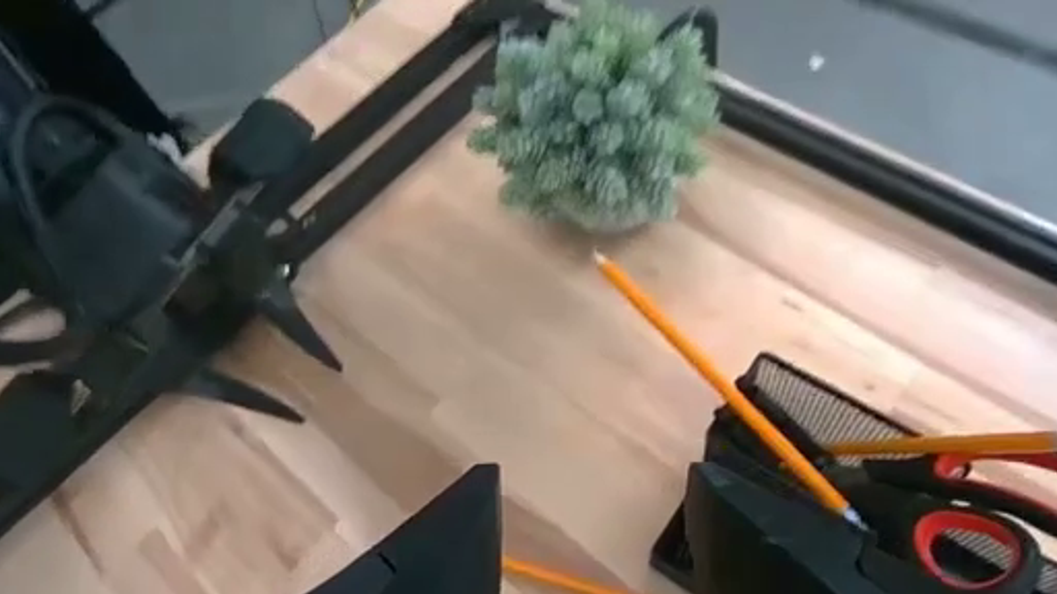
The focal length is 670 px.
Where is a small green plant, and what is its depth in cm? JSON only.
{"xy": [595, 114], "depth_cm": 38.3}
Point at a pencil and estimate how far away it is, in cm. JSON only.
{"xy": [942, 446], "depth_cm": 27.8}
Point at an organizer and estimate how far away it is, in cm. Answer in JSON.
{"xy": [814, 409], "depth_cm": 31.7}
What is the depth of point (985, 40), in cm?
152.4
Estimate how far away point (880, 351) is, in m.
0.421
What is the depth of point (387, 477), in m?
0.428
